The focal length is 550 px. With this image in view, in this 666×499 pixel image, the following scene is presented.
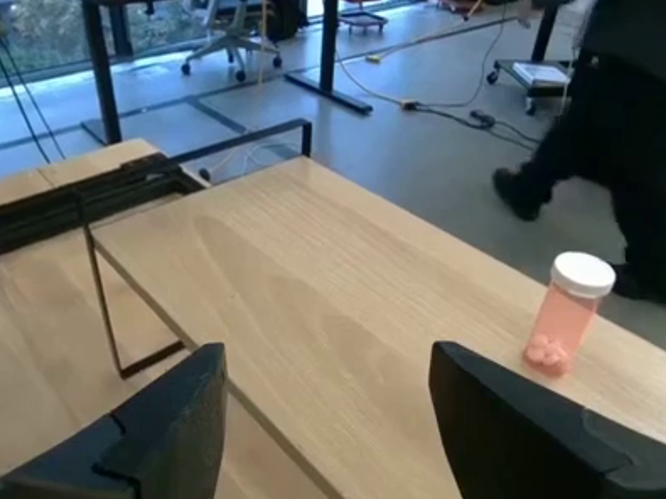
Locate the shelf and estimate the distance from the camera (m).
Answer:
[410,327], 0.310 m

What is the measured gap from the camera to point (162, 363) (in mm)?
465

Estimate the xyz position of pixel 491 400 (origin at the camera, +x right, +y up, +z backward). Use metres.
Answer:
(0.023, -0.022, -0.082)

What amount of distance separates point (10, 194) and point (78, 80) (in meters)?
3.155

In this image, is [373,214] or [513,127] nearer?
[373,214]

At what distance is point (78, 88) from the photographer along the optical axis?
128.52 inches

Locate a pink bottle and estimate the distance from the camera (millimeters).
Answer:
(565, 311), 272 millimeters

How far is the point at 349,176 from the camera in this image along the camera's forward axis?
253.0 centimetres

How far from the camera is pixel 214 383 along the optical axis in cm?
8.8

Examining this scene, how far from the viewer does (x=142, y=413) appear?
7.1cm

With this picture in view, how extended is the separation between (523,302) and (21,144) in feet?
9.499

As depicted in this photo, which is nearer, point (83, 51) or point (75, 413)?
point (75, 413)

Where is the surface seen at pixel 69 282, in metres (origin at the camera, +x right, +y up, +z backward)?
(-0.273, -0.034, -0.542)

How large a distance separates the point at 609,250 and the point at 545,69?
165.0cm

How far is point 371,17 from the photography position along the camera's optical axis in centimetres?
452.8

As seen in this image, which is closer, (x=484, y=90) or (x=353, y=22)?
(x=484, y=90)

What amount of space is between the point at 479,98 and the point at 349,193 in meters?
3.206

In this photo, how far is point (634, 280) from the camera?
1916mm

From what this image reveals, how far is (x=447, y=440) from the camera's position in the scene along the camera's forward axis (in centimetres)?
9.8
